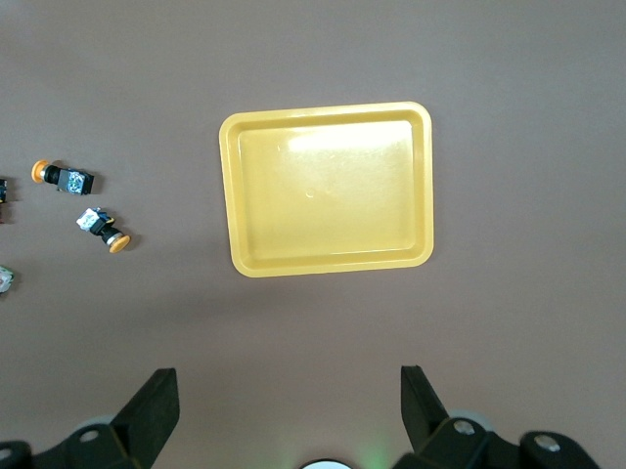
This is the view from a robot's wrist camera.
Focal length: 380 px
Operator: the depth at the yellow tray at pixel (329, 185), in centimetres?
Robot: 62.9 centimeters
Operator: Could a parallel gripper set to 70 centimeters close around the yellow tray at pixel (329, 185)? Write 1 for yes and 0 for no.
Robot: 1
